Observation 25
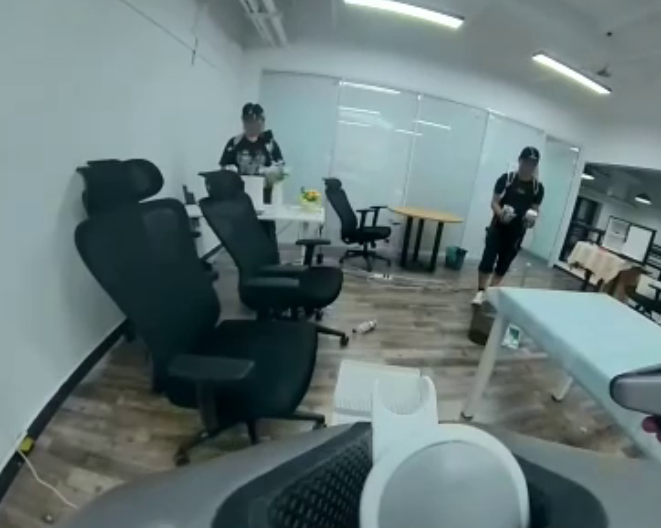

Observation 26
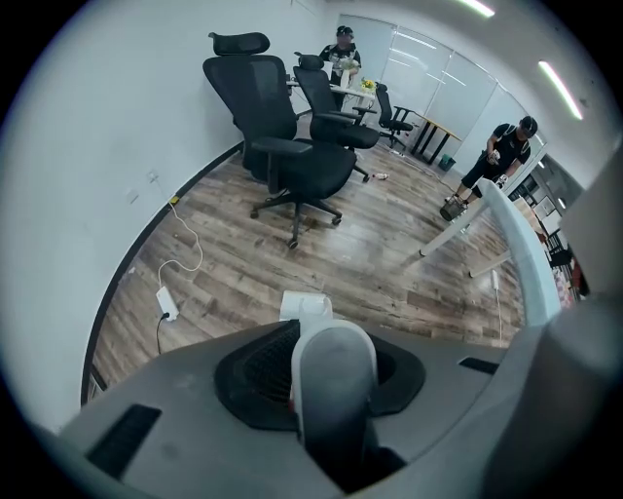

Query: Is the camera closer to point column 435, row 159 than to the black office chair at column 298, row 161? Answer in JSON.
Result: {"estimate": false}
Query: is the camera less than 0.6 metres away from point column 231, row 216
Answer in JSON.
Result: {"estimate": false}
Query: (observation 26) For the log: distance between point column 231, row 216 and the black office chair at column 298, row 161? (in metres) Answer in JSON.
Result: {"estimate_m": 0.67}
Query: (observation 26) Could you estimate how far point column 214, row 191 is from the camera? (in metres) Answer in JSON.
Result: {"estimate_m": 1.13}
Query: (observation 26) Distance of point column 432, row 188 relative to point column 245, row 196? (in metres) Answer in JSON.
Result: {"estimate_m": 2.31}
